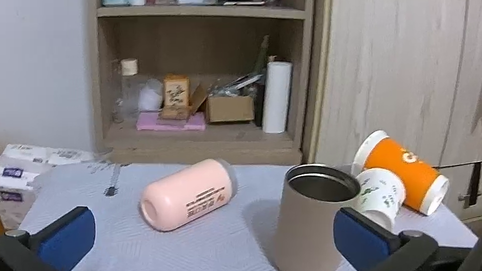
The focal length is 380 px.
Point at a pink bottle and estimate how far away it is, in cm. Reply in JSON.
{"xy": [193, 192], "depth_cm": 42.3}
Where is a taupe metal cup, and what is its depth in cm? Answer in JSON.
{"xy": [304, 253], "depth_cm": 33.5}
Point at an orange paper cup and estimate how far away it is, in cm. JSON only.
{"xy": [426, 185], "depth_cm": 44.3}
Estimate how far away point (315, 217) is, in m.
0.318
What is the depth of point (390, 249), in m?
0.096
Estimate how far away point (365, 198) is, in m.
0.412
